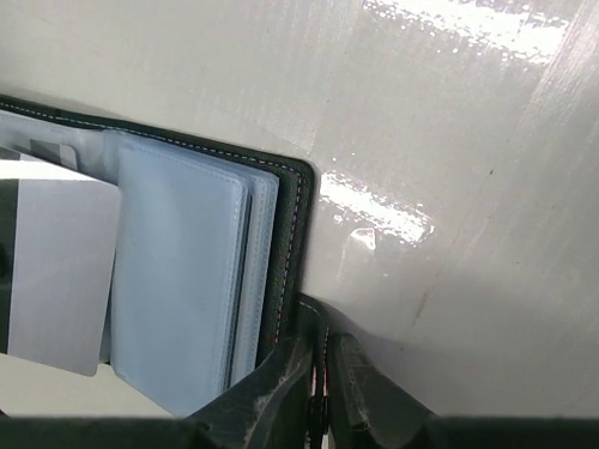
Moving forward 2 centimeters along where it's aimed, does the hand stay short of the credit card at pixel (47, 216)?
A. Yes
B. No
A. Yes
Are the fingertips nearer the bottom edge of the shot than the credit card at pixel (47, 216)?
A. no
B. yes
B. yes
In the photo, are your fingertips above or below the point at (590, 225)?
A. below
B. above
A. below
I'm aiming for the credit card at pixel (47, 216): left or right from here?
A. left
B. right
A. left
